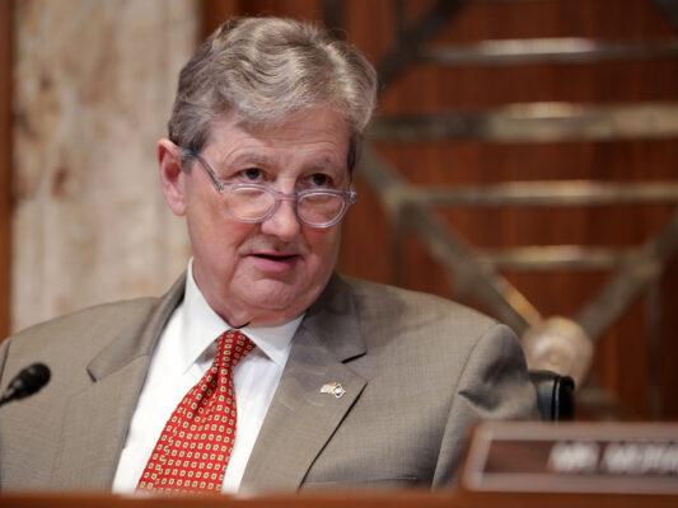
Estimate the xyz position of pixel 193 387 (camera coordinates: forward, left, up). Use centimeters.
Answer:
(468, 26, -24)

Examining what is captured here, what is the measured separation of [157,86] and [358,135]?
2986 millimetres

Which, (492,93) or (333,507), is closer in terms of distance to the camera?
(333,507)

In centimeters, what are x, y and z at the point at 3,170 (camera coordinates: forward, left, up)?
(790, 103, 25)

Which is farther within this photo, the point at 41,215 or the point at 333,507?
the point at 41,215

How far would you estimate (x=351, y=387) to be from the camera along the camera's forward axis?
4.57 metres

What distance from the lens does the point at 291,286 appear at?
15.3 ft

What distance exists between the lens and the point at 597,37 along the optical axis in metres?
8.41

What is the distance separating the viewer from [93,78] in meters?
7.81

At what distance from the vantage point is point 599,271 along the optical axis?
27.8 feet

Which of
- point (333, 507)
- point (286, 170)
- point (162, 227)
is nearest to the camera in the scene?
point (333, 507)

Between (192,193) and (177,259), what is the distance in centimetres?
290

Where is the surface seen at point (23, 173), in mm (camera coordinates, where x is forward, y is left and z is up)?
(7884, 962, 246)

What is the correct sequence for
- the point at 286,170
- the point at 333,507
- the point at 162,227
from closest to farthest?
the point at 333,507 → the point at 286,170 → the point at 162,227

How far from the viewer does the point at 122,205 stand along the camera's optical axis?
7.78 m

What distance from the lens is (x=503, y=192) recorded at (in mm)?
8541

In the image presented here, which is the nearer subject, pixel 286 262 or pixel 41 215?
pixel 286 262

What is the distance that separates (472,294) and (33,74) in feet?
5.52

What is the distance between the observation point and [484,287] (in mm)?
8517

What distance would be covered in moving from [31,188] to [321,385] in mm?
3432

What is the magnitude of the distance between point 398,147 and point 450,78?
0.29 m

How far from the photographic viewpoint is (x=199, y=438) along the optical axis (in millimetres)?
4484

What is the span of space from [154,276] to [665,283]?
1.76 m
